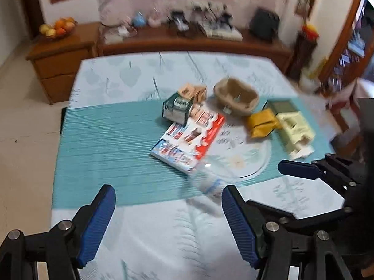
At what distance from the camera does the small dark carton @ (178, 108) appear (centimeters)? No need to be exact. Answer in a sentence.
Along the camera's viewing axis, the small dark carton @ (178, 108) is 35cm out.

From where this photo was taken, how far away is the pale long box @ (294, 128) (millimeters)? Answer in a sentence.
The pale long box @ (294, 128) has a depth from the camera of 362mm.

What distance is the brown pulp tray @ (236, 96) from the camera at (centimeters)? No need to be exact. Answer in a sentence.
The range from the camera to the brown pulp tray @ (236, 96) is 43cm.

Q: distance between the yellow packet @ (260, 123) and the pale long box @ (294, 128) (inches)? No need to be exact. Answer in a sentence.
The vector from the yellow packet @ (260, 123) to the pale long box @ (294, 128) has a length of 4in.

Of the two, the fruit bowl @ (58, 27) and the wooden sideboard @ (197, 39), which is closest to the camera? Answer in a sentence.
Looking at the fruit bowl @ (58, 27) and the wooden sideboard @ (197, 39), the camera sits closer to the fruit bowl.

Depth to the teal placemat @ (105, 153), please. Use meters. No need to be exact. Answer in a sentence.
The z-distance from the camera to the teal placemat @ (105, 153) is 0.34m.

